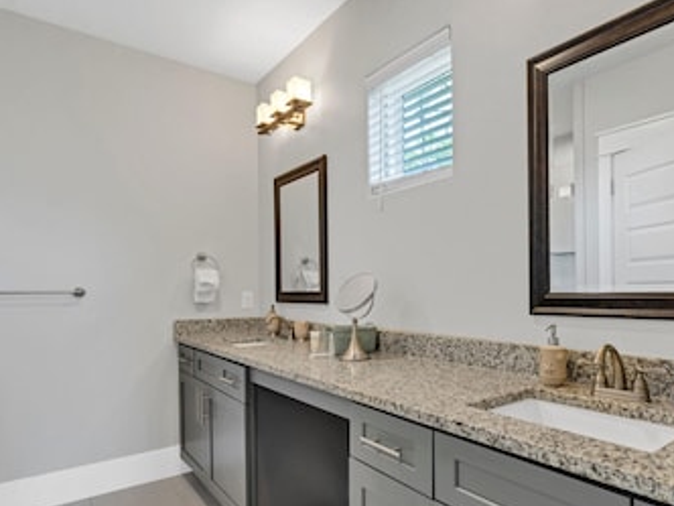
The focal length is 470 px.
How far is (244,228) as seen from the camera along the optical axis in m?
3.50

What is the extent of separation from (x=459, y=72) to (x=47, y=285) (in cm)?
244

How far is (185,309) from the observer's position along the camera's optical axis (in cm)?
329

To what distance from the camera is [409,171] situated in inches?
82.6

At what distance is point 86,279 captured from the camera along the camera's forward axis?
9.98ft

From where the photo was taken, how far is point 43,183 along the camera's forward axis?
9.79 feet

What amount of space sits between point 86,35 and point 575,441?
3341mm

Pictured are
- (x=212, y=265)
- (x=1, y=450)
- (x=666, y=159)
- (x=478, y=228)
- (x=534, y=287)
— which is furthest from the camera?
(x=212, y=265)

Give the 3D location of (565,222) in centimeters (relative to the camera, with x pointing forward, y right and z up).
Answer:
(136, 71, 9)

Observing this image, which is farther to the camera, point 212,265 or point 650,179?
point 212,265

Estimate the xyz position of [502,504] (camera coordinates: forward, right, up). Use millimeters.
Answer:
(857, 333, -505)

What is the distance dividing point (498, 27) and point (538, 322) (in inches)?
41.2

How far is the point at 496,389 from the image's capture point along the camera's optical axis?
4.23 ft

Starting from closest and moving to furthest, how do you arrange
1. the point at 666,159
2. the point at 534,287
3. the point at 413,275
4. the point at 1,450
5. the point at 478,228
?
the point at 666,159 < the point at 534,287 < the point at 478,228 < the point at 413,275 < the point at 1,450

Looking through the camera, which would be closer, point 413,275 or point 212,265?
point 413,275

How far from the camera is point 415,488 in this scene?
42.7 inches

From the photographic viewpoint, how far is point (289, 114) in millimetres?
2940

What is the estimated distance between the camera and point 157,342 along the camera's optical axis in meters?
3.18

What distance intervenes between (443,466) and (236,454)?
1.41 meters

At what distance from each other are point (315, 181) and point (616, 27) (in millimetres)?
1820

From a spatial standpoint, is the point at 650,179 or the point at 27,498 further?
the point at 27,498

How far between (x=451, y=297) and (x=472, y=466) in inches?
36.6

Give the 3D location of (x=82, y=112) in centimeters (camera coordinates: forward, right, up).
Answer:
(312, -135, 76)
